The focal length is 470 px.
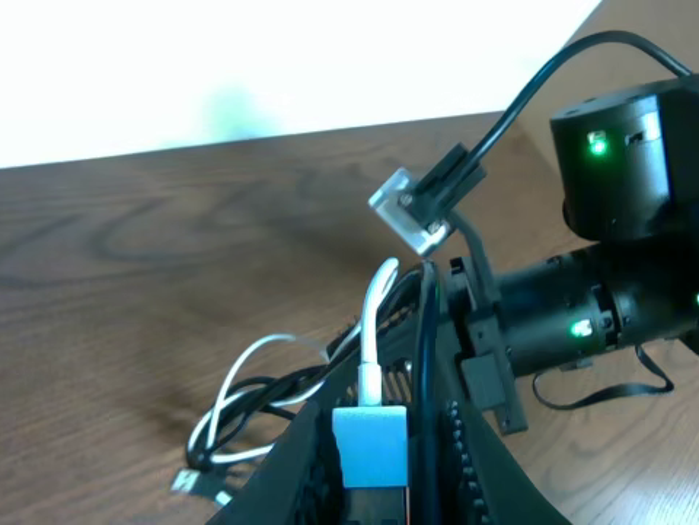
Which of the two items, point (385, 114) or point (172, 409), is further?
point (385, 114)

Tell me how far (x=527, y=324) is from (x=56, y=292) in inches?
15.80

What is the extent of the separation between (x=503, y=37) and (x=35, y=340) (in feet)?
2.361

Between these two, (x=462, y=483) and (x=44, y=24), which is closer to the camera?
(x=462, y=483)

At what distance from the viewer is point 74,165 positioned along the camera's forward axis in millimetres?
505

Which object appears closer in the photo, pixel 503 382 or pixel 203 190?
pixel 503 382

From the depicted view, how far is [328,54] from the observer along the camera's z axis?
1.848 feet

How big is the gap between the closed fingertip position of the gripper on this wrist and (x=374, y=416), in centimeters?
1.5

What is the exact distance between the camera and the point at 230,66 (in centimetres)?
50.5

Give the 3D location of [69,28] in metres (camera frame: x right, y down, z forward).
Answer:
(-0.220, -0.184, 0.390)

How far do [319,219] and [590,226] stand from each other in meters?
0.415

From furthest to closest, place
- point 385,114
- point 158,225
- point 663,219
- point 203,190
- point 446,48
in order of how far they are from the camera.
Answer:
1. point 385,114
2. point 446,48
3. point 203,190
4. point 158,225
5. point 663,219

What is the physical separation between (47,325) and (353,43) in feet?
1.425

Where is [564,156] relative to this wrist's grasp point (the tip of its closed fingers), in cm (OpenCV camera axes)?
(9.2, -8.3, 11.6)

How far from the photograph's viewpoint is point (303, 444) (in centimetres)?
7.6

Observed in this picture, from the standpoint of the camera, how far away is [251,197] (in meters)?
0.574

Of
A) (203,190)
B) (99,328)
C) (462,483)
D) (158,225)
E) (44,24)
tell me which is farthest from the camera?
(203,190)

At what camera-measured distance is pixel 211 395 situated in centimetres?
44.0

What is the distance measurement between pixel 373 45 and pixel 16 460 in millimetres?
545

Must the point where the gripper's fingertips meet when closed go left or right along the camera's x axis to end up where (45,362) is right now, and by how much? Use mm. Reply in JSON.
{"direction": "left", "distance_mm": 252}

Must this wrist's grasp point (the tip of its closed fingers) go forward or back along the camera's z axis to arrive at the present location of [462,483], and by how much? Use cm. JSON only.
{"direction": "back", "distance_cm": 2.4}

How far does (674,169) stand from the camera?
19.2 cm

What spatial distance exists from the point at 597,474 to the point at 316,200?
499 millimetres

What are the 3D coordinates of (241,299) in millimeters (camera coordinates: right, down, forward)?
(-111, 38, 501)

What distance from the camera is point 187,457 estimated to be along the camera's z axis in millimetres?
402

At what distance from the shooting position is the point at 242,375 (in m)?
0.461

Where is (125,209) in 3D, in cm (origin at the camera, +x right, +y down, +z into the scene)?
(-22.6, -5.4, 50.3)
